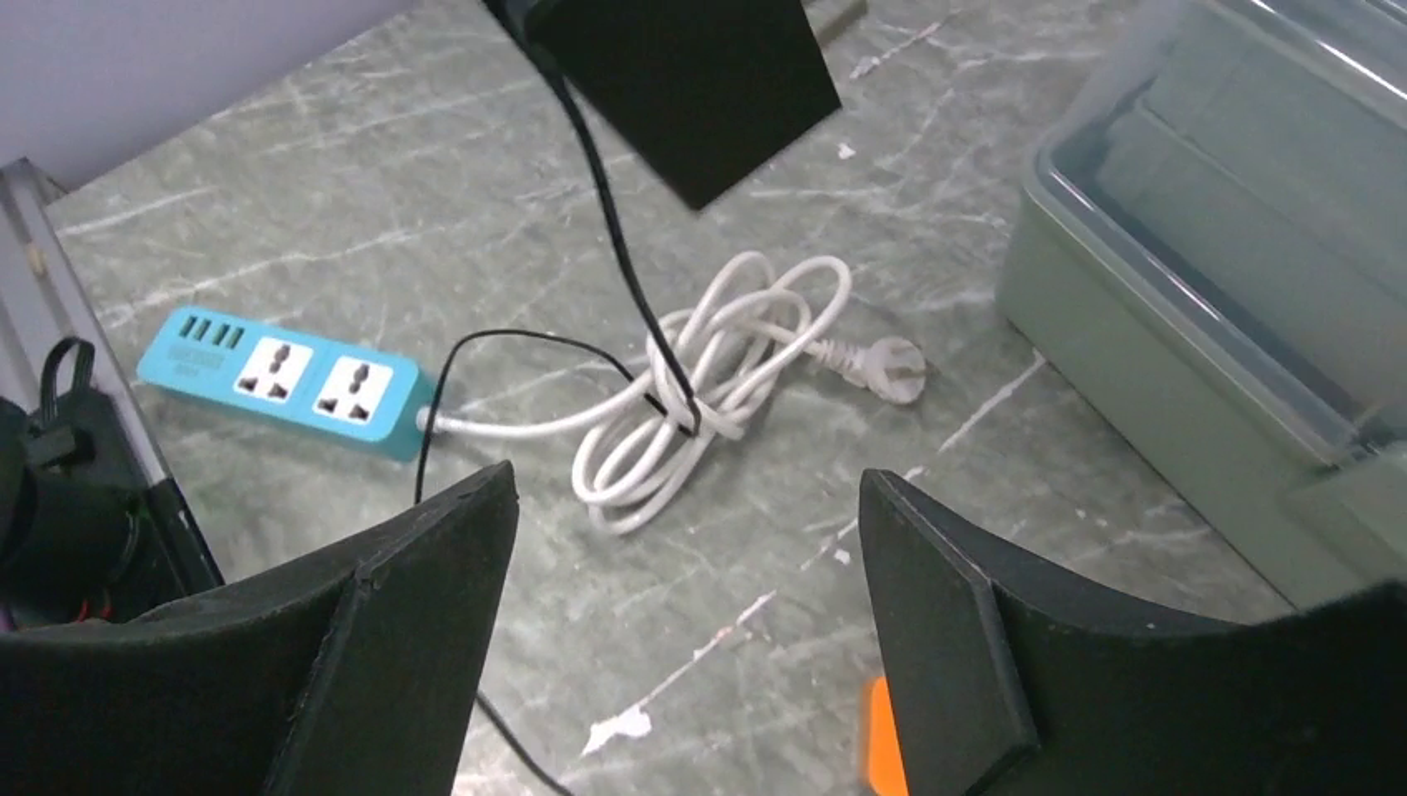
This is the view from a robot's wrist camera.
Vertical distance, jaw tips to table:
0.219 meters
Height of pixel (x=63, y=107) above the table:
0.032 meters
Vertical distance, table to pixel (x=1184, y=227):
0.123 meters
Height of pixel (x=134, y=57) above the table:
0.041 meters
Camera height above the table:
0.363 meters
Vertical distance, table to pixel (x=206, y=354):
0.031 meters
